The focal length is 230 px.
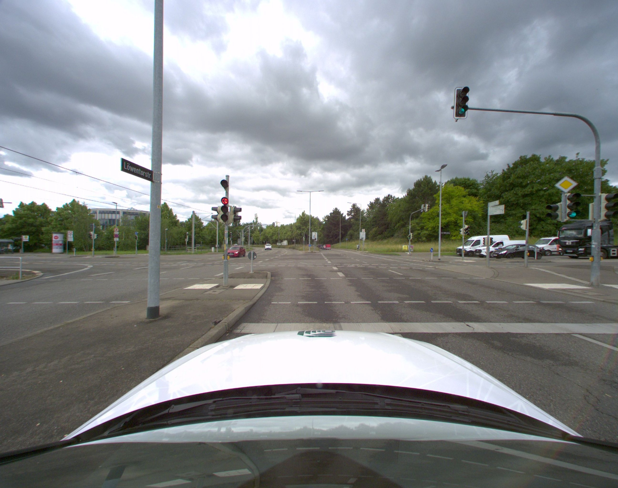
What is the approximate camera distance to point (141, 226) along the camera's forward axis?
57.2m

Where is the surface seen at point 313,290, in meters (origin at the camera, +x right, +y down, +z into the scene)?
(-0.01, 1.56, 7.65)

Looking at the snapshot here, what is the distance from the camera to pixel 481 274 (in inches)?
429

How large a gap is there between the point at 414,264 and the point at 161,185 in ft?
54.4

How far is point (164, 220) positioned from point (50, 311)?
175ft

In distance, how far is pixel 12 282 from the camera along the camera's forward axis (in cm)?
944

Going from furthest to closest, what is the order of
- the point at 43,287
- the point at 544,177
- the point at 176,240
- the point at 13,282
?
1. the point at 176,240
2. the point at 544,177
3. the point at 13,282
4. the point at 43,287

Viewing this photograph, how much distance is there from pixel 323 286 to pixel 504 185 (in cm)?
5816

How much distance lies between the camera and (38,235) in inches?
2091

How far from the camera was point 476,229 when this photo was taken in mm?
44911

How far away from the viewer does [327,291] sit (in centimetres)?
745

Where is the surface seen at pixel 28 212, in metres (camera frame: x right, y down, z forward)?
(-64.55, -6.81, 52.44)

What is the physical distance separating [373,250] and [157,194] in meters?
41.4

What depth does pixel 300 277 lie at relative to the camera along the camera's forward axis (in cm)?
1054

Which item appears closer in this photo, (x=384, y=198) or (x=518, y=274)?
(x=518, y=274)

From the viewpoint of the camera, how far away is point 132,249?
47.3m

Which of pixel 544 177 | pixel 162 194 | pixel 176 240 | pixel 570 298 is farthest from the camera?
pixel 176 240

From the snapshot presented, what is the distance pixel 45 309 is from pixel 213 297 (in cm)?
379

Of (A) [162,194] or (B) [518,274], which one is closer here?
(A) [162,194]

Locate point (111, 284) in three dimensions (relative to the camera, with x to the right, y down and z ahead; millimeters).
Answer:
(-7988, 1628, 9166)

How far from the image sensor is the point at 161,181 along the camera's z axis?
4.38m

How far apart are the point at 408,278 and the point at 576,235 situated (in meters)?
24.0

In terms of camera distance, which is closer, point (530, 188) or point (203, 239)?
point (530, 188)
